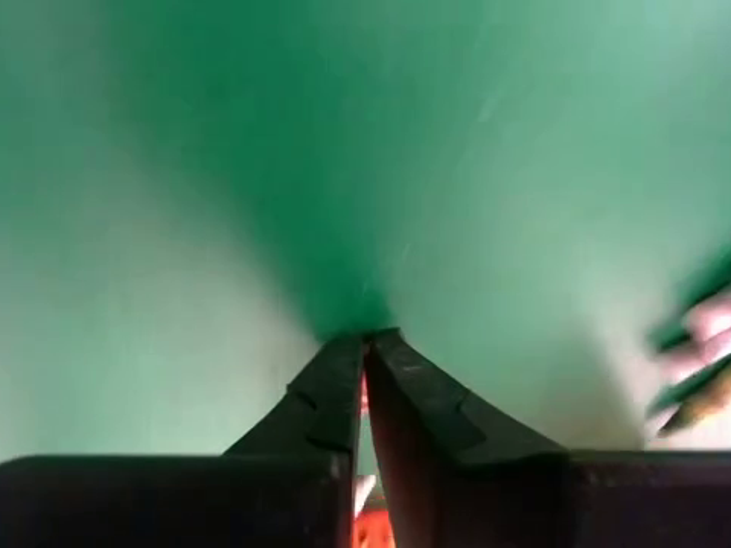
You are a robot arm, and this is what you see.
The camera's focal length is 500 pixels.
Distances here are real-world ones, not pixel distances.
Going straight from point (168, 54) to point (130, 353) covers 0.059 meters.
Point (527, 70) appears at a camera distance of 0.084 meters.
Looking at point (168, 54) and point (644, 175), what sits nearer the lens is point (168, 54).
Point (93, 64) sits 0.064 meters from the camera.
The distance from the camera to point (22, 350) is 0.088 meters.
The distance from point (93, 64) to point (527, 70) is 0.067 meters.
